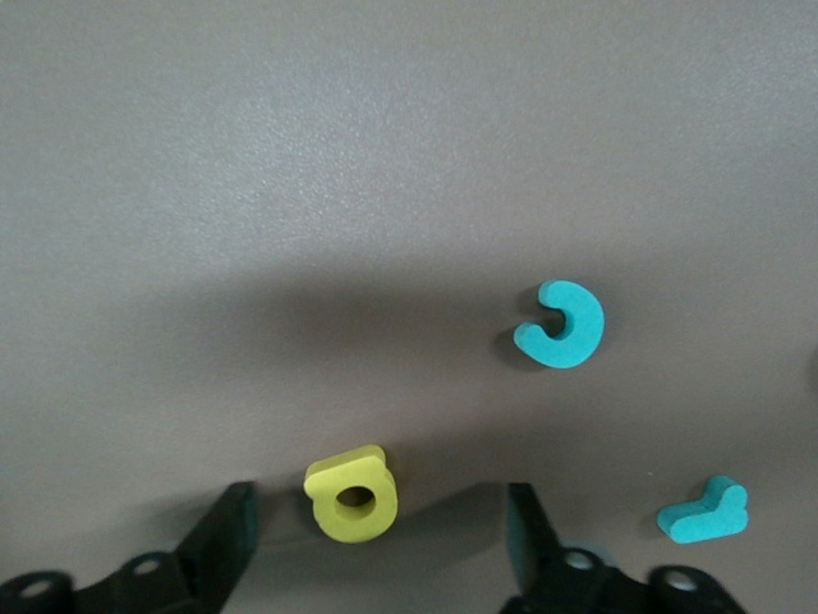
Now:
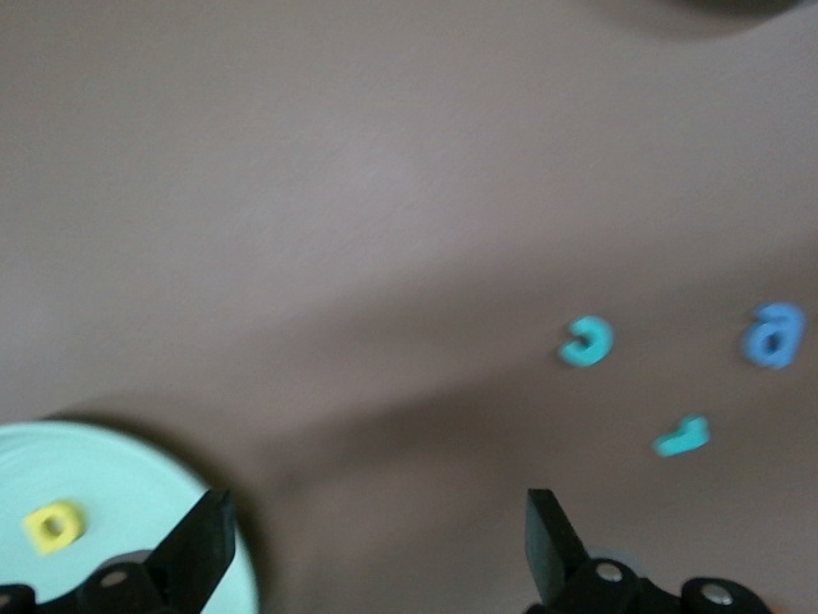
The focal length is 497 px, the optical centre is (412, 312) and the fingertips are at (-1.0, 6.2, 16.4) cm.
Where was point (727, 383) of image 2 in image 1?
[788, 429]
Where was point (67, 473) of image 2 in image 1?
out of view
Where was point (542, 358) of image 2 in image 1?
[488, 344]
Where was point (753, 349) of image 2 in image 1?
out of view
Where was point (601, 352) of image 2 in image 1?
[584, 348]
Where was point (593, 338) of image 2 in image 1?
[570, 322]
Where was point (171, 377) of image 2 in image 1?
out of view
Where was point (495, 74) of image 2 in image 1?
out of view
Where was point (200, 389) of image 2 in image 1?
out of view
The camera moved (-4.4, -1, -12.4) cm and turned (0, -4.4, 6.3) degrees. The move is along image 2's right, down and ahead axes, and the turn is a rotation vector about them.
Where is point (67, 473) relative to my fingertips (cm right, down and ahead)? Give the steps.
Match in image 1: out of view, so can't triangulate
Depth by eye ≈ 26.2 cm
Right of the camera ≈ -18.5 cm
Down from the camera ≈ 8.6 cm
Offset = (right, down, depth) - fingertips = (-18.5, 8.6, 26.2) - (-1.0, 6.2, 16.4) = (-17.5, 2.4, 9.8) cm
If I closed now, would that point be between the fingertips? no
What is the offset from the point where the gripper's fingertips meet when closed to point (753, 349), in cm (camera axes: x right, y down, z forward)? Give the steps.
Match in image 1: out of view, so can't triangulate
Depth by eye ≈ 26.5 cm
Right of the camera ≈ 18.4 cm
Down from the camera ≈ 2.0 cm
Offset = (right, down, depth) - fingertips = (18.4, 2.0, 26.5) - (-1.0, 6.2, 16.4) = (19.4, -4.2, 10.1) cm
If I closed now, would that point be between the fingertips? no
